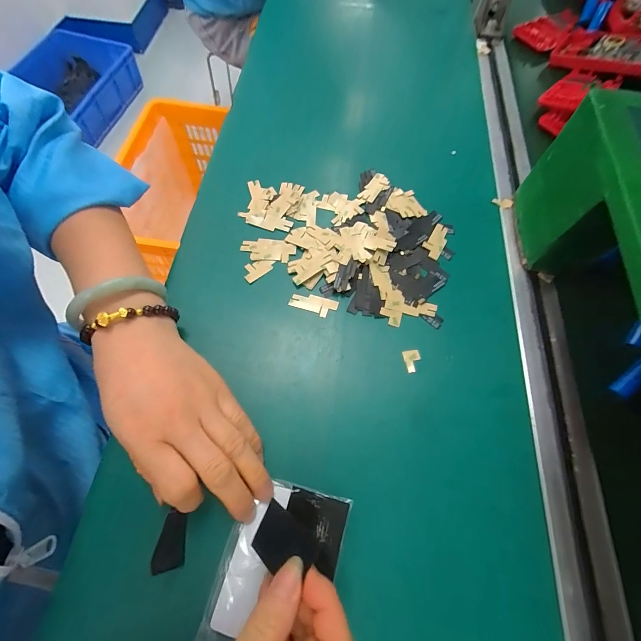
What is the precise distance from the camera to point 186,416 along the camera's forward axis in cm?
20.4

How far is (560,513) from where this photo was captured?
0.224 m

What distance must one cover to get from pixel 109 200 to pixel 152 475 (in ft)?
0.701

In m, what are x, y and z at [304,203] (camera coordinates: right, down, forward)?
(-0.015, -0.116, 0.329)

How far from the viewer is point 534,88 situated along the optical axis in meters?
0.442

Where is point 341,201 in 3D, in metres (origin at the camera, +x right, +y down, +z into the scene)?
(0.021, -0.117, 0.327)

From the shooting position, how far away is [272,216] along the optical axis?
0.317 m

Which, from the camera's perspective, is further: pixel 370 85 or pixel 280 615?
pixel 370 85

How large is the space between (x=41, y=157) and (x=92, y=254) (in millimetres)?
81

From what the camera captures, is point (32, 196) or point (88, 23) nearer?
point (32, 196)

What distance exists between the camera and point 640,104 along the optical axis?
0.239 metres

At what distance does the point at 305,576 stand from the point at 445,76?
0.811 metres

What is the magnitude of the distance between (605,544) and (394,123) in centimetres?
89.5

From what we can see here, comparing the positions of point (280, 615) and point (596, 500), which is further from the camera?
point (596, 500)

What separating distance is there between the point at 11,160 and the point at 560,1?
30.18 inches

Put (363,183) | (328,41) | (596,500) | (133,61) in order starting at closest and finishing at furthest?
(596,500) < (363,183) < (328,41) < (133,61)

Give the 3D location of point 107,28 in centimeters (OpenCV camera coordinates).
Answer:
(-95.5, -131.1, 148.8)

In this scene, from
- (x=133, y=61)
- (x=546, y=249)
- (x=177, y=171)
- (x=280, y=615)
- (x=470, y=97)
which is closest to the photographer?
(x=280, y=615)

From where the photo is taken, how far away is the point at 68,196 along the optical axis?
251 millimetres

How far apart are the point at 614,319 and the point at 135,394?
0.368 meters

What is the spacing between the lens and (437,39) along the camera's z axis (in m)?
0.568

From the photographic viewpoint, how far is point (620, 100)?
23.7 centimetres

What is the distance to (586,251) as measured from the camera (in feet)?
0.866
